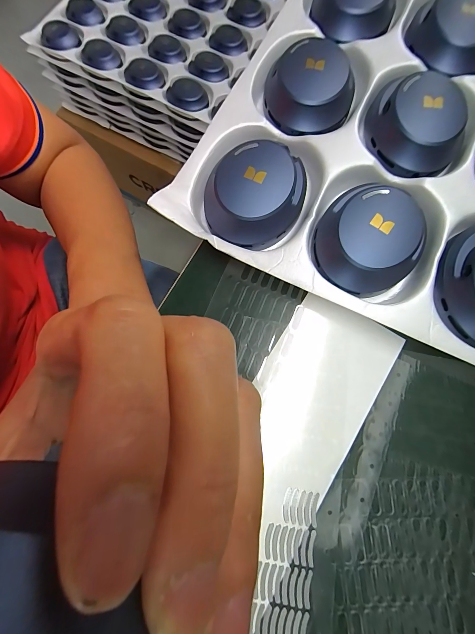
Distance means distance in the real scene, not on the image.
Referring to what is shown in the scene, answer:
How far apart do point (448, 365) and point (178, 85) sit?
75.2 cm

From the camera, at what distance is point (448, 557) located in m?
0.175

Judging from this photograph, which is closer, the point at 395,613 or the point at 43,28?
the point at 395,613

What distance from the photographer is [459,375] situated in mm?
202

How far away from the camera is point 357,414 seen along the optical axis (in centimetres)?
19.6

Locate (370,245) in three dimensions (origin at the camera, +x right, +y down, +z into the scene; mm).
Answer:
(92, -49, 194)

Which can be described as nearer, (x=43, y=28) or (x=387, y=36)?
(x=387, y=36)

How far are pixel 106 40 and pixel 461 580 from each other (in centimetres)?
104.2

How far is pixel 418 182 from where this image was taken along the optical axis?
0.723ft

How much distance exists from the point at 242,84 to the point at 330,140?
0.091 m

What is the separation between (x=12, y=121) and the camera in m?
0.212

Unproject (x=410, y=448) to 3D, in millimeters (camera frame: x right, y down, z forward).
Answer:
(118, 90, 191)

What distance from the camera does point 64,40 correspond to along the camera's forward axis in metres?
0.646

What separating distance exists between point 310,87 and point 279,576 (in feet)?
1.149

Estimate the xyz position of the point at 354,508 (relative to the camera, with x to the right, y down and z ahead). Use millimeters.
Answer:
(76, 125, 182)

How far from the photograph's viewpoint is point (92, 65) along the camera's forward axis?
0.631 m

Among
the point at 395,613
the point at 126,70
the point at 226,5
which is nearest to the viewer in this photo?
the point at 395,613

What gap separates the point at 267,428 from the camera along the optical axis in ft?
0.639

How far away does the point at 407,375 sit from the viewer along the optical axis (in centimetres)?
20.2

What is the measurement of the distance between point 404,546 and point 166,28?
105.4 centimetres

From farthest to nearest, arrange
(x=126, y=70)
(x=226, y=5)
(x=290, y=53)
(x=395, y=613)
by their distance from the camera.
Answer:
(x=226, y=5), (x=126, y=70), (x=290, y=53), (x=395, y=613)

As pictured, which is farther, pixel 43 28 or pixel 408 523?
pixel 43 28

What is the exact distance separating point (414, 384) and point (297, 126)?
225 millimetres
